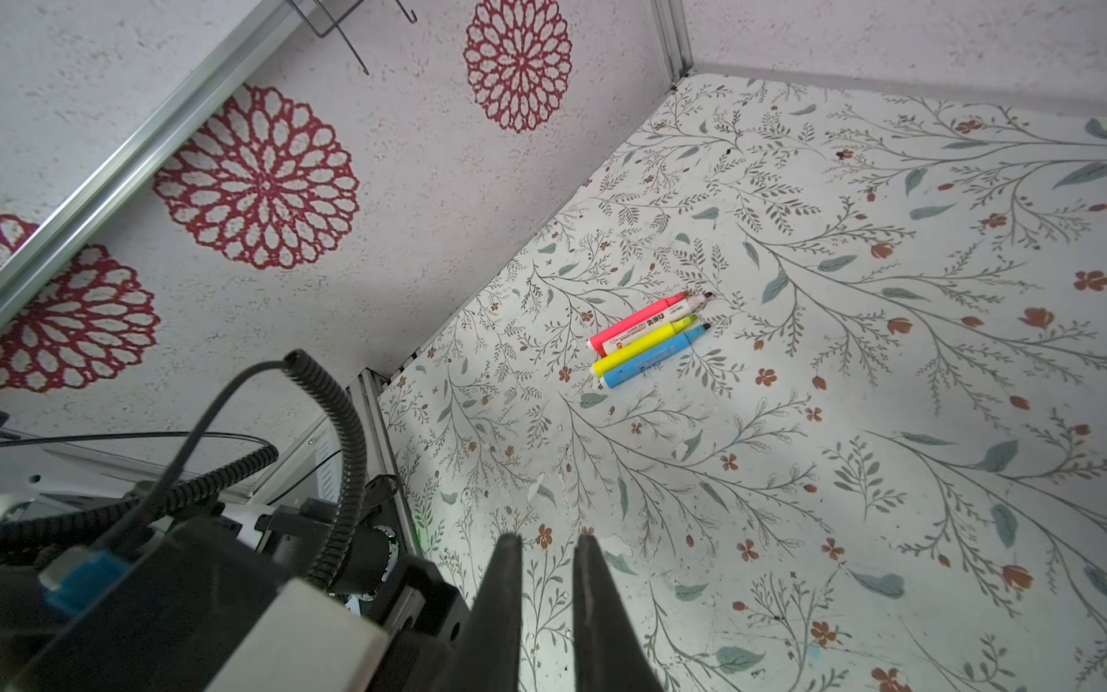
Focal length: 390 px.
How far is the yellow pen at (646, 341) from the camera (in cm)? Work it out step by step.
Real size ≈ 12.1 cm
Opposite edges: (592, 372), (696, 315)
Size in pixels = √((696 - 592)² + (372 - 315)²) = 119 px
Depth = focal length · real size / size in pixels = 390 · 12.1 / 119 = 39.7 cm
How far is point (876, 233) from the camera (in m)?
0.358
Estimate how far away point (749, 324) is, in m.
0.376
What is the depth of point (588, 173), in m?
0.705
